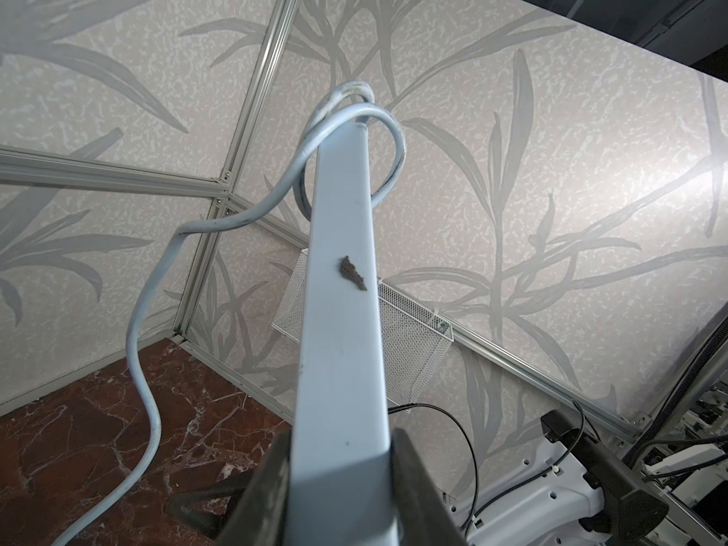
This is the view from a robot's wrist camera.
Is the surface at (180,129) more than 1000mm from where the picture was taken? nope
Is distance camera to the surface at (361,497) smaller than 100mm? yep
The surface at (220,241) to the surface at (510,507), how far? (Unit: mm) 768mm
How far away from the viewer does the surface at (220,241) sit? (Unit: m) 0.789m
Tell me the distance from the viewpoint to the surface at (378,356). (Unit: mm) 89mm
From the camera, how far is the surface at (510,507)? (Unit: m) 0.324m
